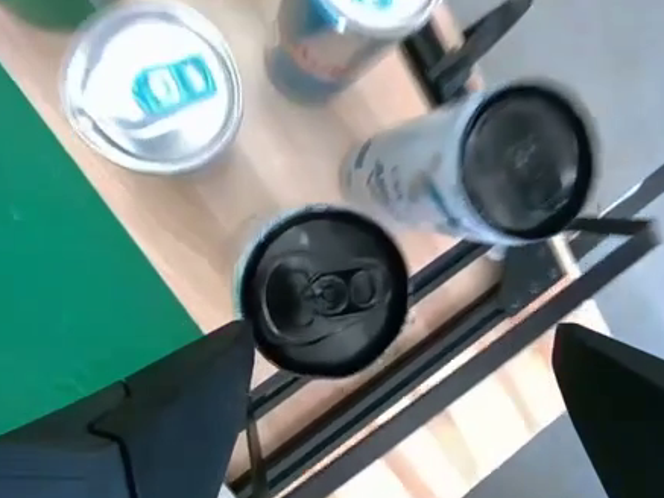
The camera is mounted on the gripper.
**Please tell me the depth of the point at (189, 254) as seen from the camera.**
29.1 centimeters

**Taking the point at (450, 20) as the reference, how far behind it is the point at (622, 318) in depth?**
100.6 centimeters

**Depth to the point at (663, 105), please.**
135.4 centimeters

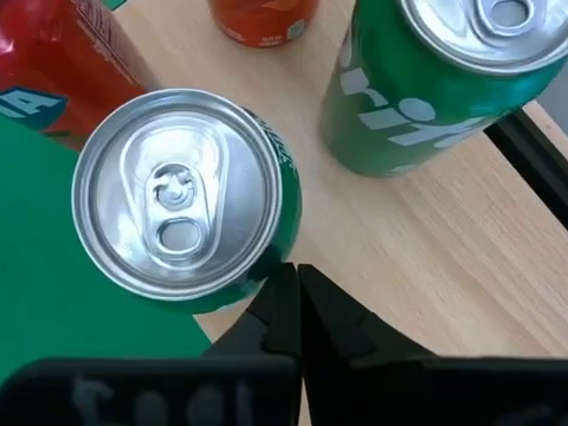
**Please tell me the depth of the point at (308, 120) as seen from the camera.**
22.4 centimeters

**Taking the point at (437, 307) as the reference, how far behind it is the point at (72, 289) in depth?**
4.1 centimeters

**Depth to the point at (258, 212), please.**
9.5 centimeters

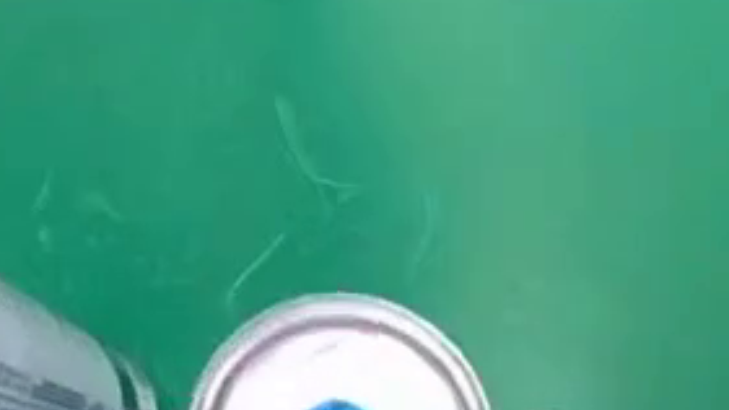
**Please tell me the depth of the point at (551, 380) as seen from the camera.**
27.6 centimeters

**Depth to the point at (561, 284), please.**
28.8 centimeters

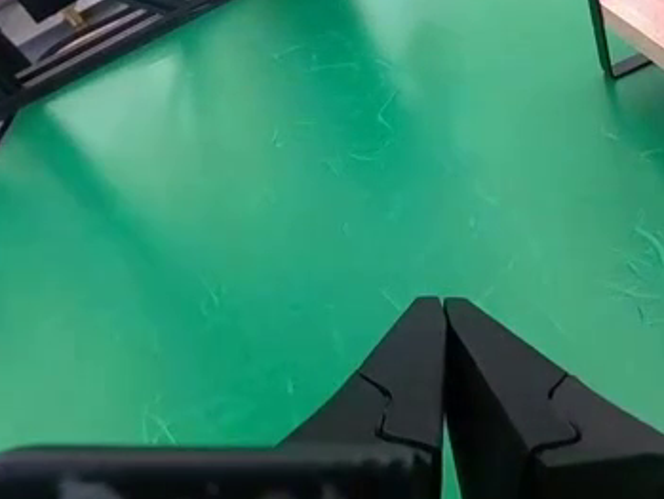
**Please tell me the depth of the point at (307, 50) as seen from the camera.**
50.3 centimeters

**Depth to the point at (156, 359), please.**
31.5 centimeters

